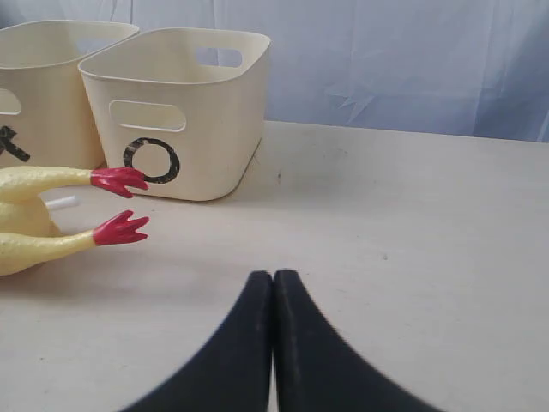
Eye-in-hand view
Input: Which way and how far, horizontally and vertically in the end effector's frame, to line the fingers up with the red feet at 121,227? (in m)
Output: 0.116m to the left and 0.073m down
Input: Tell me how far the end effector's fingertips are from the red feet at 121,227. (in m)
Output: 0.243m
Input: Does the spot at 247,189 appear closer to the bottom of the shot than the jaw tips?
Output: no
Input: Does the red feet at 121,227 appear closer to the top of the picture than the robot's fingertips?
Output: yes
